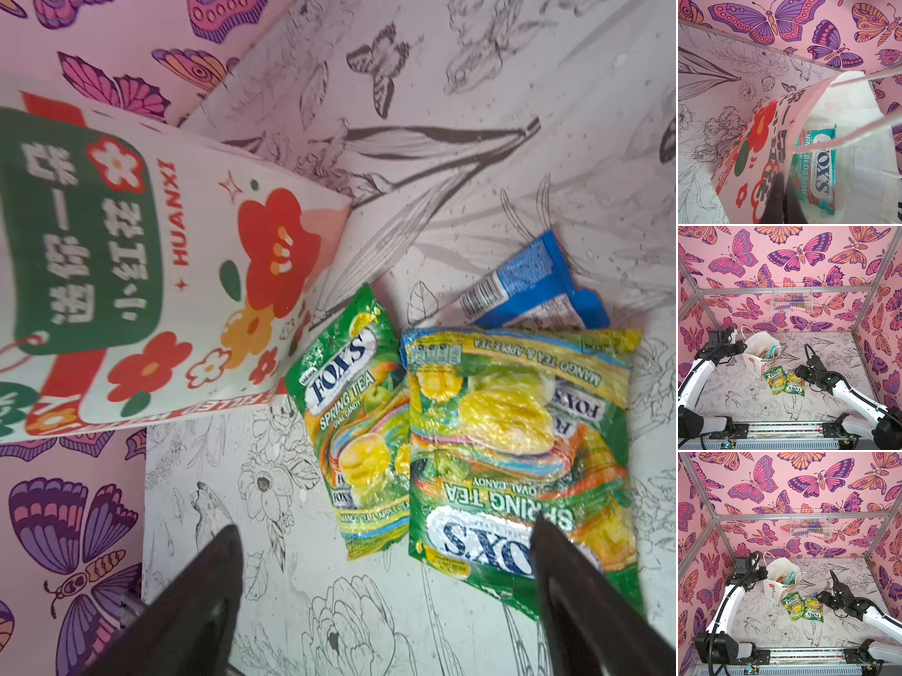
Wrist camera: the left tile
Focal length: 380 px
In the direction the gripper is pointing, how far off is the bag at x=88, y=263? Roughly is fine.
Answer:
In the gripper's forward direction, the gap from the tips to the bag at x=88, y=263 measures 9 centimeters.
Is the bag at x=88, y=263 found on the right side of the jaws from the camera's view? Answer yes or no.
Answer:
no
